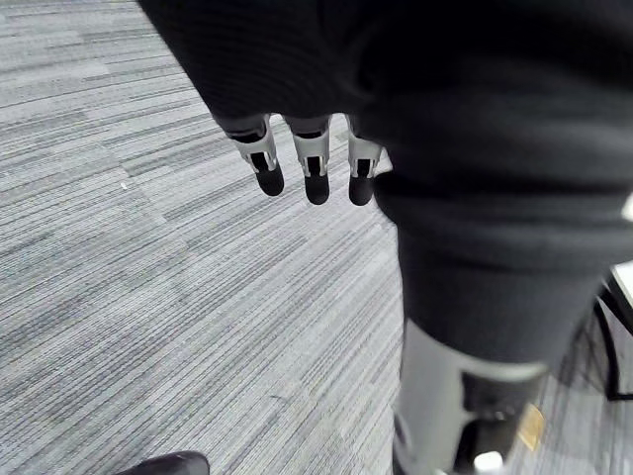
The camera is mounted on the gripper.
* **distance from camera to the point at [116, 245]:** 19 inches
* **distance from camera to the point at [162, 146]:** 24 inches
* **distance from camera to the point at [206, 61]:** 3 inches
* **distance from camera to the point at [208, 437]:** 17 inches
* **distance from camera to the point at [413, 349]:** 3 inches
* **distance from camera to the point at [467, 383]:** 3 inches
